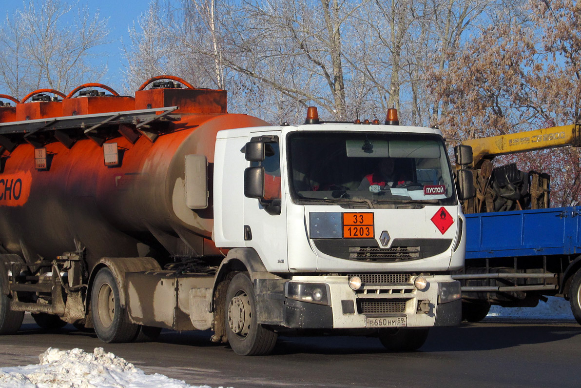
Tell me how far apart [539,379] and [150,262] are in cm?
827

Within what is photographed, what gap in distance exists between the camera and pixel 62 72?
262ft

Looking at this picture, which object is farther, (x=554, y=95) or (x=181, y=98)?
(x=554, y=95)

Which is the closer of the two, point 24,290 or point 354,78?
point 24,290

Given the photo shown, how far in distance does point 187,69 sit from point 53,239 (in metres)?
33.1

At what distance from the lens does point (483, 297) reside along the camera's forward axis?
27.9m

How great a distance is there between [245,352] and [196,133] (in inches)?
134

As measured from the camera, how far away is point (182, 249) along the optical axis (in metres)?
20.3

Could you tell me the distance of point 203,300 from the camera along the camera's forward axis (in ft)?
61.1

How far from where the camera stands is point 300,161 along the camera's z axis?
54.7 ft

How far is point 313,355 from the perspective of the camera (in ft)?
60.6

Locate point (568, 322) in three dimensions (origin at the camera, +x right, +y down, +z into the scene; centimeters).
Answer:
(502, 232, 2886)

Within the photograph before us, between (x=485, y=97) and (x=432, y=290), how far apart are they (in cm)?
3273

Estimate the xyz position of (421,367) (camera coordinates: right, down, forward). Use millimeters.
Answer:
(1327, 1748, 16116)

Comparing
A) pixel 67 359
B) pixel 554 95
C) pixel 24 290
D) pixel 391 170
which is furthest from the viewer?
pixel 554 95

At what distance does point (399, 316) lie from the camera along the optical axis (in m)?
16.7

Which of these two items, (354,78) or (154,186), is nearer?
(154,186)

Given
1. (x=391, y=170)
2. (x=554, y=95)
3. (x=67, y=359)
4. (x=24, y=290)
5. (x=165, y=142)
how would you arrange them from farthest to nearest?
(x=554, y=95), (x=24, y=290), (x=165, y=142), (x=391, y=170), (x=67, y=359)

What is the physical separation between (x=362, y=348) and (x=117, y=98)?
6.11 m

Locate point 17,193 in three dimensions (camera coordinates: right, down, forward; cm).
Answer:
(-433, -1, 2530)

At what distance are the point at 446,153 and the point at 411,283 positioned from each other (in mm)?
1644

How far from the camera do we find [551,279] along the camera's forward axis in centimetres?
2604

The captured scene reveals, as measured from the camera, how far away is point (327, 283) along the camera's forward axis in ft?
53.7
